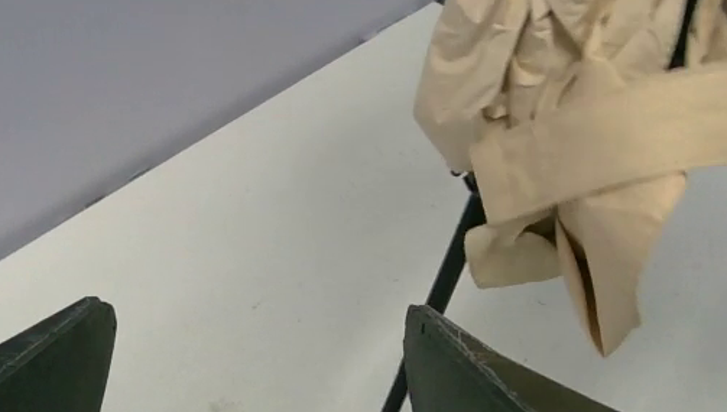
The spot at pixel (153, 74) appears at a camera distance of 61.1 cm.
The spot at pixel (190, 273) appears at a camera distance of 58.8 cm.
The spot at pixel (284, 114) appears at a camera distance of 75.2 cm.
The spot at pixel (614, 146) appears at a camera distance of 20.9 cm.
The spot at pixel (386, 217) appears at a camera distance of 66.6 cm.
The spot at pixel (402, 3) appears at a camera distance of 91.3 cm.
